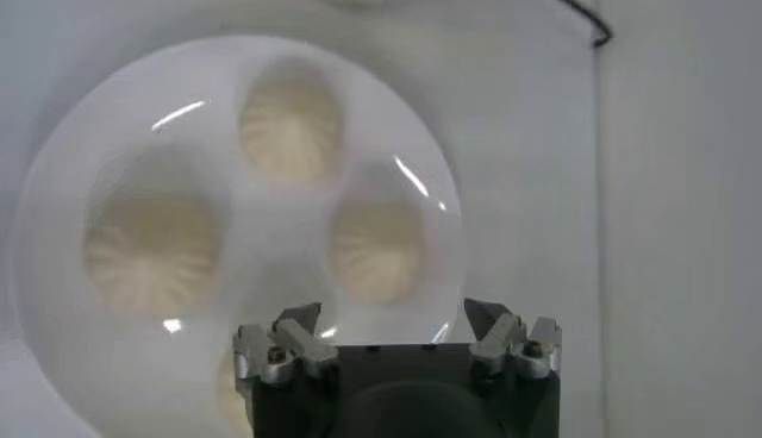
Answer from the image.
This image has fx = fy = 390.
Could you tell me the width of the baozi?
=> 8.1 centimetres
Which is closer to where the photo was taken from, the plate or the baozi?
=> the plate
